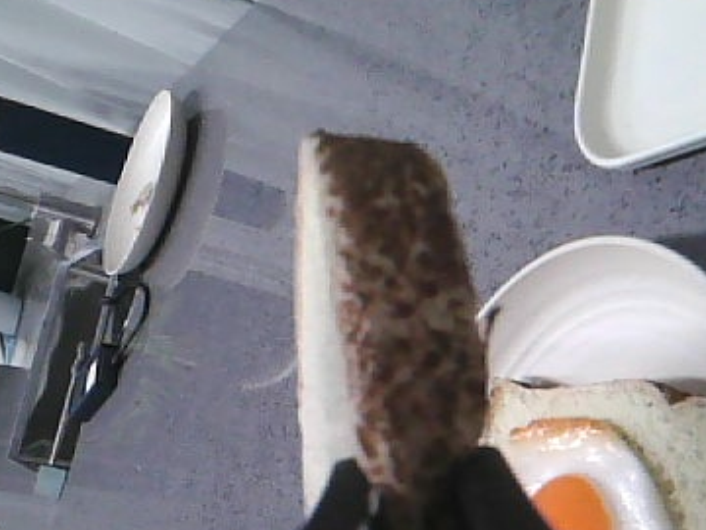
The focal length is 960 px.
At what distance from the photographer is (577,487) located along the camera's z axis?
0.278 metres

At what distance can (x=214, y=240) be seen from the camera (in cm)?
85.9

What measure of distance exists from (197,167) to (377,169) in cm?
90.2

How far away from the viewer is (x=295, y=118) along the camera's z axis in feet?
2.409

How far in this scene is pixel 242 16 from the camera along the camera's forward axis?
1.010m

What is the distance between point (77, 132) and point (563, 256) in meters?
1.098

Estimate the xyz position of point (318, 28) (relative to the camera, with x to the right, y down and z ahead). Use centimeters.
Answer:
(-2.6, -18.0, 73.9)

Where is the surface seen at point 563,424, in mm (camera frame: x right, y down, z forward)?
(65, 49, 293)

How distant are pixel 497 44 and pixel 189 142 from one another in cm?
65.7

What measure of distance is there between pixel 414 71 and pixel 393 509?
46.3 cm

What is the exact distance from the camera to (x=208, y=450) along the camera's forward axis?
707 millimetres

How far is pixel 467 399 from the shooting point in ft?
0.337

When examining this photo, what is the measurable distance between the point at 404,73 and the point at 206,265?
36.0 centimetres

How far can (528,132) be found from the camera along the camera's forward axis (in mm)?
409

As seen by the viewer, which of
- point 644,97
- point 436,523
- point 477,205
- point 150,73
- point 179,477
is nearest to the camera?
point 436,523

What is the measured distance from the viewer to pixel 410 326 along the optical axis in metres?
0.105

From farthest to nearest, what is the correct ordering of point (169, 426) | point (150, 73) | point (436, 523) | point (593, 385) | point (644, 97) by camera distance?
point (150, 73)
point (169, 426)
point (644, 97)
point (593, 385)
point (436, 523)

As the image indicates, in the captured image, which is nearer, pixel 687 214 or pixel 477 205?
pixel 687 214

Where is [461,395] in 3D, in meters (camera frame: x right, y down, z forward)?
(0.012, 0.014, 0.103)

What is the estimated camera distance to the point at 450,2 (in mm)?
525

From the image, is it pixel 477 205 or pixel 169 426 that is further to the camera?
pixel 169 426

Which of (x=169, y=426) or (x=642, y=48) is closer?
(x=642, y=48)

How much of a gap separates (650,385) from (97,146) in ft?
3.761
